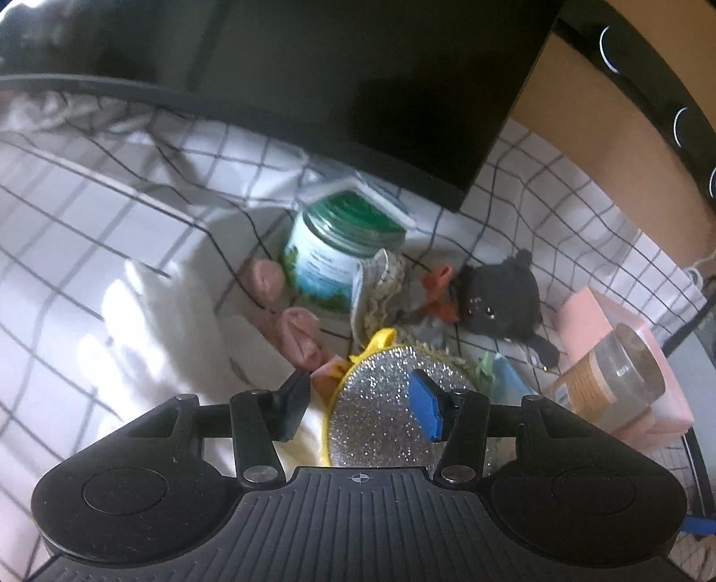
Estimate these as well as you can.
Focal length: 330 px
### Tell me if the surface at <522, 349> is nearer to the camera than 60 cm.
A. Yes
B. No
A.

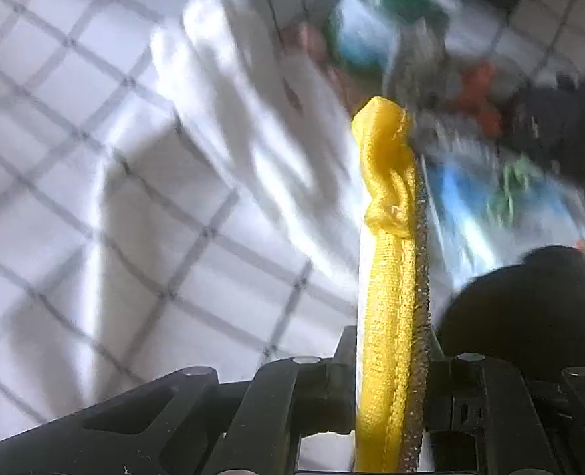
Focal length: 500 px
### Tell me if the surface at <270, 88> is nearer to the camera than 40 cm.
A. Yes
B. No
A.

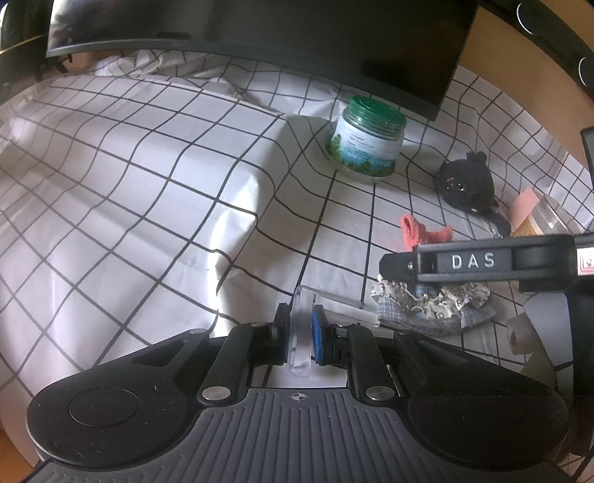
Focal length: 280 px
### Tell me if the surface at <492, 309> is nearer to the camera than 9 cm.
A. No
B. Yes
A.

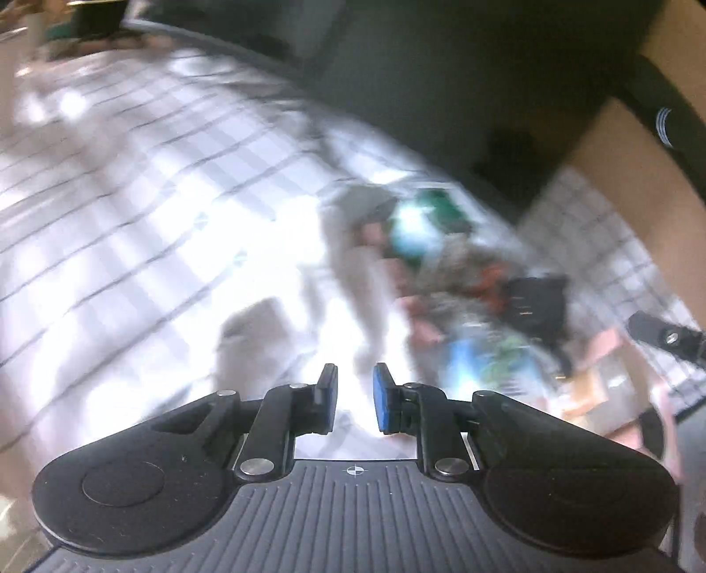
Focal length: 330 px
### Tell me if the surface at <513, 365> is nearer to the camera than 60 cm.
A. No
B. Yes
B.

